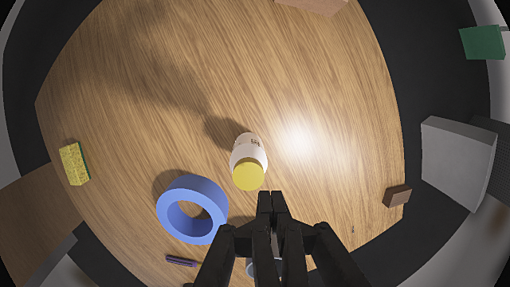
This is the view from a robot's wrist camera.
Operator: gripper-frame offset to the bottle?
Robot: 0.016 metres left, 0.007 metres up and 0.049 metres forward
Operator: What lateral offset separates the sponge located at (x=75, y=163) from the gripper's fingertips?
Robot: 0.389 metres left
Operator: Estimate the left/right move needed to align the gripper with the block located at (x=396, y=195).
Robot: 0.289 metres right
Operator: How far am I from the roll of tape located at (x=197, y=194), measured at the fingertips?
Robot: about 0.149 metres
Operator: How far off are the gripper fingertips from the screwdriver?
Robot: about 0.354 metres
